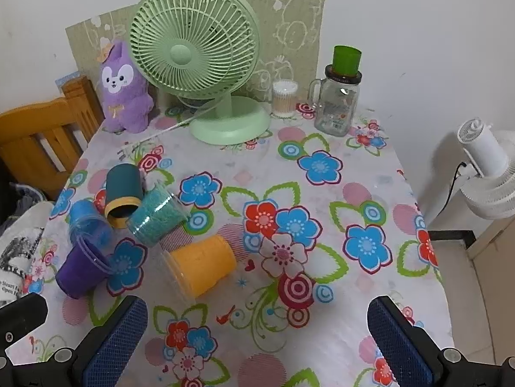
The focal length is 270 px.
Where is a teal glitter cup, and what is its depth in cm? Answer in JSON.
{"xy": [156, 217], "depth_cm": 35.0}
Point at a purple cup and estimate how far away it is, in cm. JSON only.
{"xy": [81, 270], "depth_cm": 30.1}
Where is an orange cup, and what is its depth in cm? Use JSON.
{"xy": [203, 264], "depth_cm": 30.6}
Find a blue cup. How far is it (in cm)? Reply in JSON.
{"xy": [90, 223], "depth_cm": 33.6}
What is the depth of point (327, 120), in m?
0.499
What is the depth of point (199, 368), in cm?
28.6
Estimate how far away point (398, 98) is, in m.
0.579
